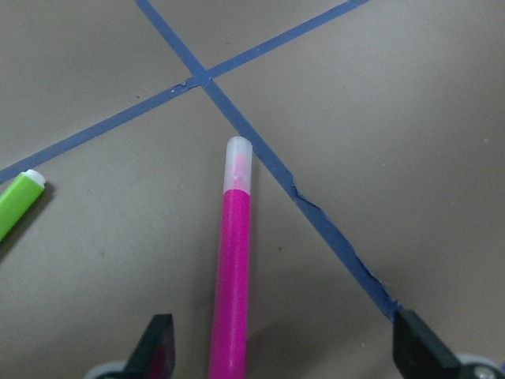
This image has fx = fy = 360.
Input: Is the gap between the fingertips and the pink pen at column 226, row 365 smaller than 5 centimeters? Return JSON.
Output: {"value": true}
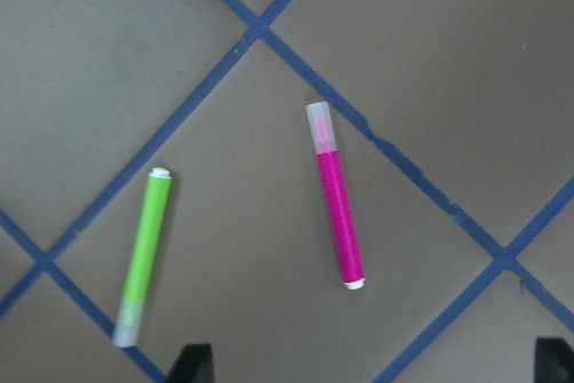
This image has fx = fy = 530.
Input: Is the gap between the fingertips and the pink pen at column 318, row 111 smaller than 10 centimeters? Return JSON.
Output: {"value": false}
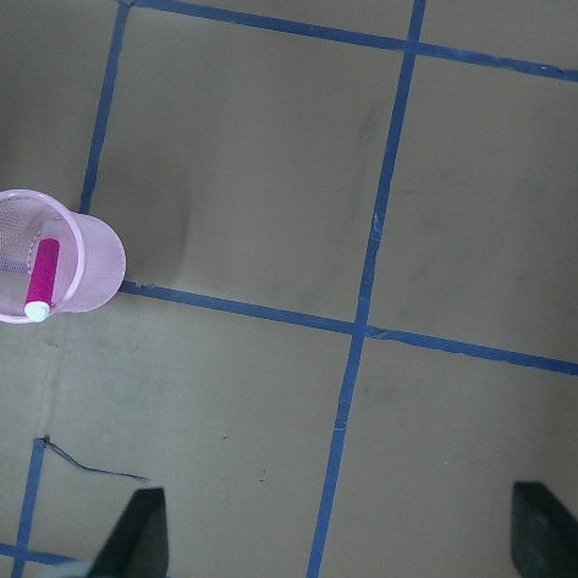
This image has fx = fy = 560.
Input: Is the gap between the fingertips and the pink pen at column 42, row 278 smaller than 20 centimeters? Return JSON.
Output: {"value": false}
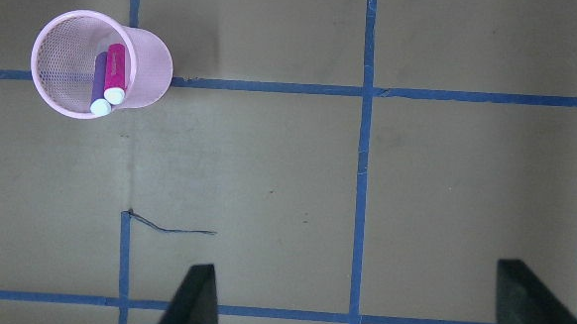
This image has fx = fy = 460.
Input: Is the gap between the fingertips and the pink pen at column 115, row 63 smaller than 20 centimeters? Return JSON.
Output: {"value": false}
